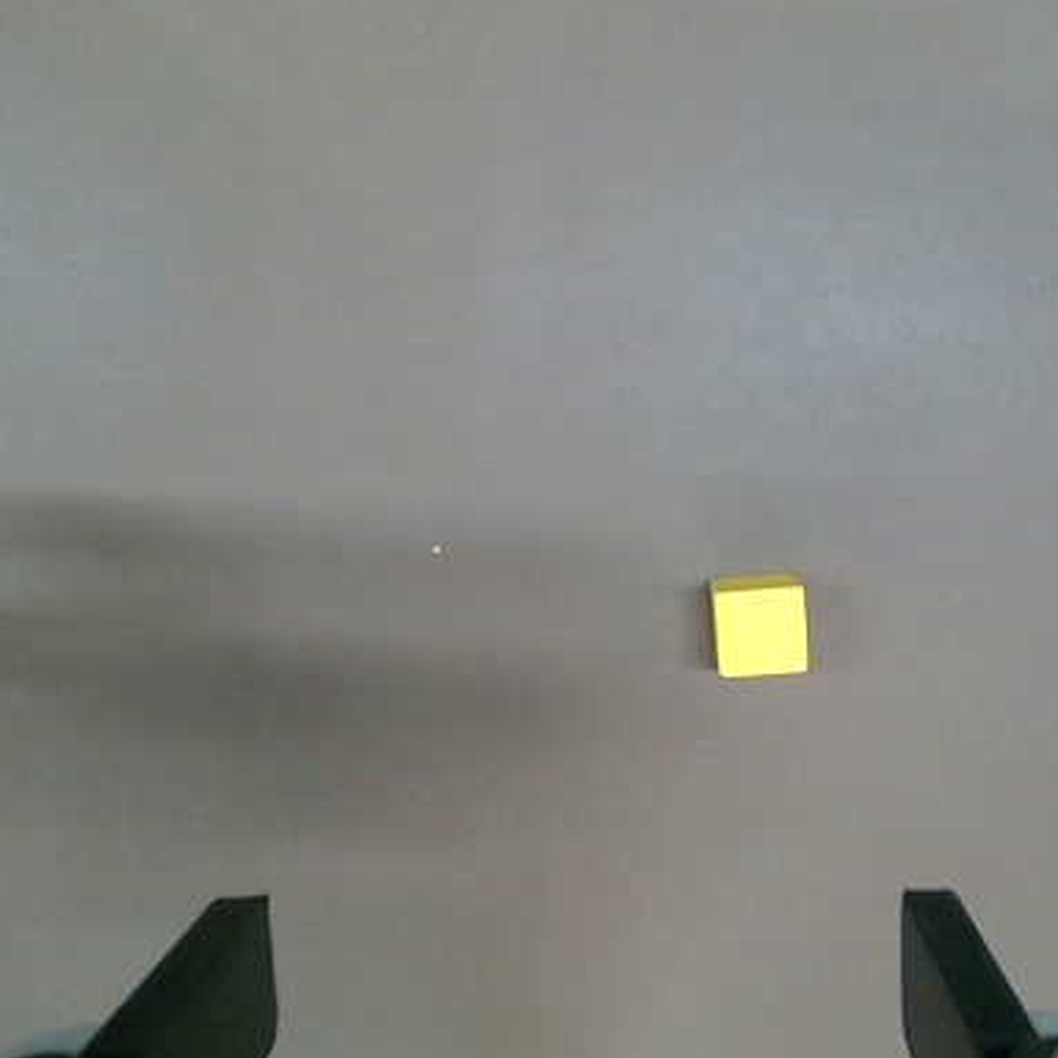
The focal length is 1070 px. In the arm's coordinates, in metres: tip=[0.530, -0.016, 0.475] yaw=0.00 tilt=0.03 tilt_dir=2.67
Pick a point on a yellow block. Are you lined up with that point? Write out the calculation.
Yellow block: pixel (758, 609)
Going straight down, the gripper lands at: (652, 540)
Gap right in the picture ≈ 0.059 m
Gap up in the picture ≈ -0.033 m
Picture right, in the arm's axes = (cos(yaw), sin(yaw)) = (cos(0.00), sin(0.00)) = (1.000, 0.000)
Picture up, in the arm's axes = (-sin(yaw), cos(yaw)) = (0.000, 1.000)
Move = gap right × picture right + gap up × picture up = 0.059 × (1.000, 0.000) + (-0.033) × (0.000, 1.000) = (0.059, -0.033) m
New position = tip + move = (0.530, -0.016) + (0.059, -0.033) = (0.589, -0.049) m
Length of the move = √(0.059² + (-0.033)²) = 0.068 m
Lined up (within 0.02 m)? 0.068 ≥ 0.02, so no
